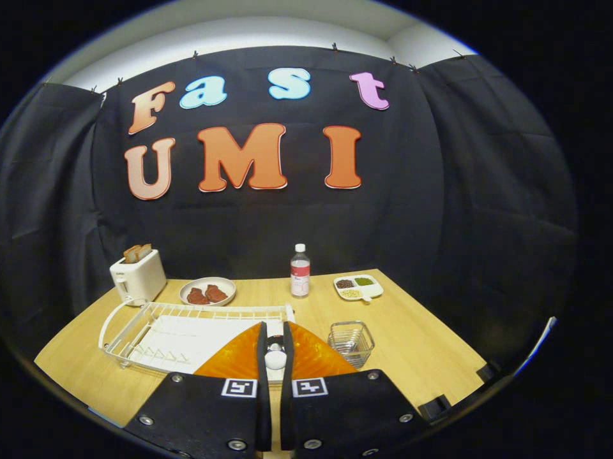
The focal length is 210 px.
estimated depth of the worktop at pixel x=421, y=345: 358 mm
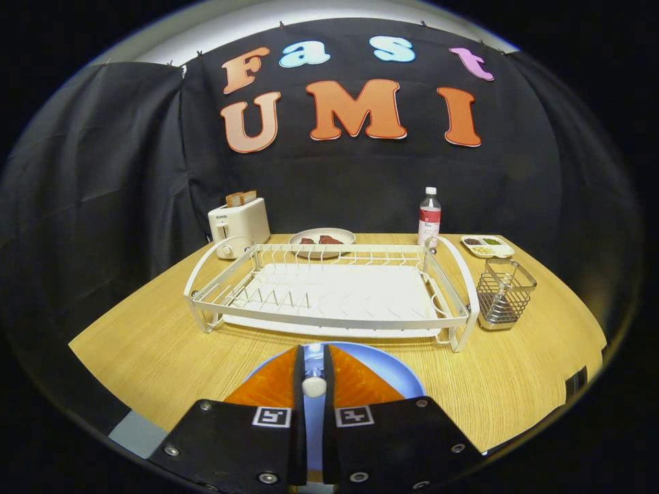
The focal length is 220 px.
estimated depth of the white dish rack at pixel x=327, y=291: 410 mm
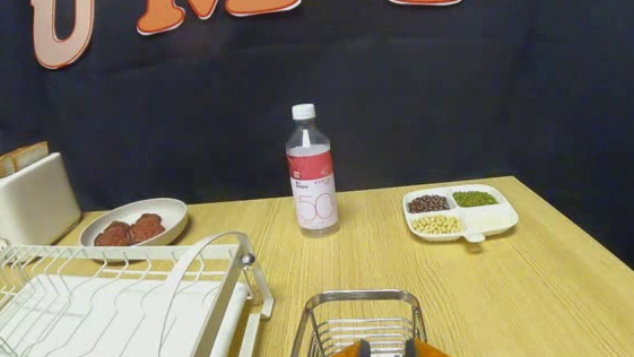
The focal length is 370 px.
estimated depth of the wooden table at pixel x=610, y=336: 209 mm
